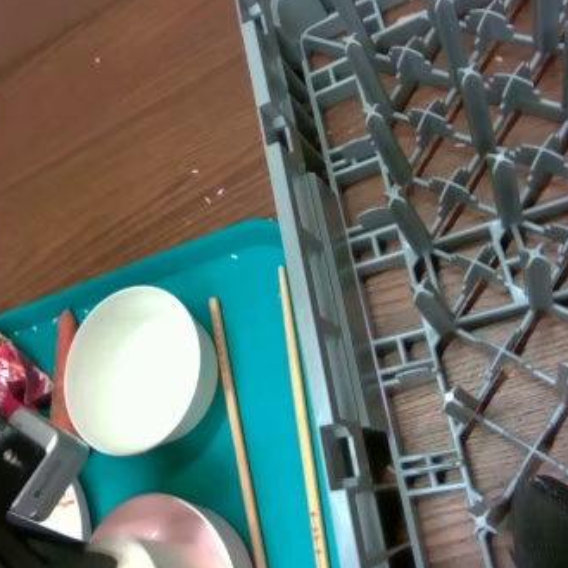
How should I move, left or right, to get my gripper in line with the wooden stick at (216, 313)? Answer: Left, as far as I can tell.
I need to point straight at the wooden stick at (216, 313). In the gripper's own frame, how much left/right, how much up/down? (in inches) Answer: Shift 1.0 in to the left and 4.4 in down.
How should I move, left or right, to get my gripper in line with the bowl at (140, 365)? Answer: Left, as far as I can tell.
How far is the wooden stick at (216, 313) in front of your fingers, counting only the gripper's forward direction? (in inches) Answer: About 12.0 in, forward only.
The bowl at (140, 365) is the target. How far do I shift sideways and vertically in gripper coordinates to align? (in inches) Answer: The in-plane displacement from the gripper axis to the bowl at (140, 365) amounts to 3.1 in to the left and 5.4 in down.
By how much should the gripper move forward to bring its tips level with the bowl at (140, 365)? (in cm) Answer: The bowl at (140, 365): 27.0 cm.
